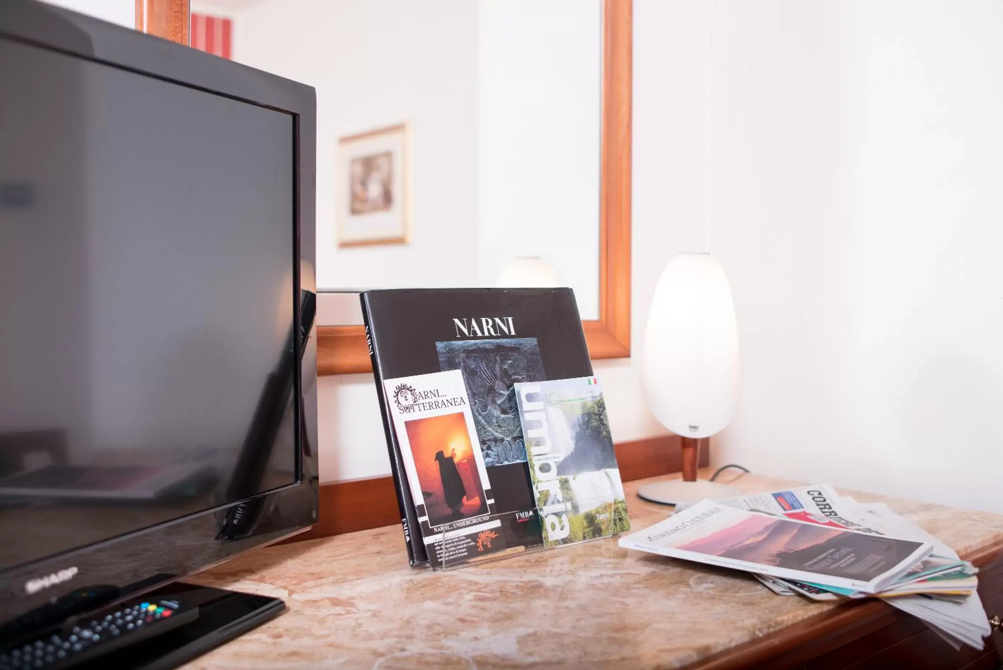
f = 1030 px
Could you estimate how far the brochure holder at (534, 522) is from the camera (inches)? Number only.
44
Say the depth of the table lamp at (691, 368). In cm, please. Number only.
134
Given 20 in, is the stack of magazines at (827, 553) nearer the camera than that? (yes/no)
no
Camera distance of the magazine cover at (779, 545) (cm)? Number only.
106
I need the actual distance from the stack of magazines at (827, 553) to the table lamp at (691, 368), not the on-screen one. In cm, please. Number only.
36
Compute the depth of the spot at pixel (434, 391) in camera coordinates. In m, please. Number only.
1.09
